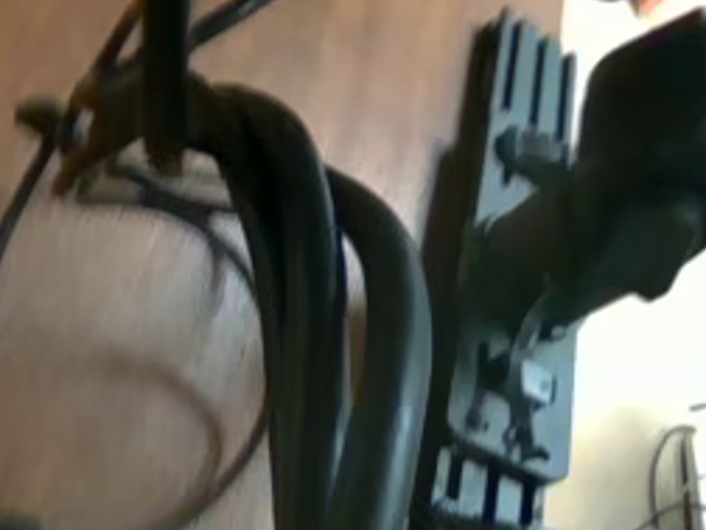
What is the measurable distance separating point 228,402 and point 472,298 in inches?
5.09

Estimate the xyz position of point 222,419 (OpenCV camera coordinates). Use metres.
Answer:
(-0.054, 0.063, 0.371)

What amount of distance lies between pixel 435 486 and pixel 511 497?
0.140 ft

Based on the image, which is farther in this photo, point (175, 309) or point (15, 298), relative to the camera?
point (175, 309)

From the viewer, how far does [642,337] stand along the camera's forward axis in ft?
6.905

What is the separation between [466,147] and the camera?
1.736 feet

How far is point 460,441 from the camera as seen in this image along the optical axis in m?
0.395

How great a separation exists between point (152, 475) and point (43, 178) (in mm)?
133

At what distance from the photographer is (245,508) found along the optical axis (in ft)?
1.174

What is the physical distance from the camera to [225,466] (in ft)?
1.190

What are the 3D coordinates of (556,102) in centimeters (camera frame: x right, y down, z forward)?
(12.4, -9.9, 56.3)

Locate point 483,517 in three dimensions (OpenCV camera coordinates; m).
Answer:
(0.056, 0.110, 0.396)

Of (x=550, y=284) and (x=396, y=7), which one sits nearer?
(x=550, y=284)

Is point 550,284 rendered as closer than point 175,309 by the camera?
No

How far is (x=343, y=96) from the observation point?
0.496 meters

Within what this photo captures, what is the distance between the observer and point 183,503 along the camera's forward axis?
347 millimetres

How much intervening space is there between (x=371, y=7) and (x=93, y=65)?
19.2 centimetres

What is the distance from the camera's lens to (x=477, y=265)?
17.46 inches

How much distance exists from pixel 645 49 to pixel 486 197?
13.2 centimetres

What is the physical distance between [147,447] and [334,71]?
9.60 inches

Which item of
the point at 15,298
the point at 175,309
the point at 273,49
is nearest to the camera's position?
the point at 15,298

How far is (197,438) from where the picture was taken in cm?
36.3

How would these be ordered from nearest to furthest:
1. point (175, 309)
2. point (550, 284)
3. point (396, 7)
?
point (175, 309) < point (550, 284) < point (396, 7)
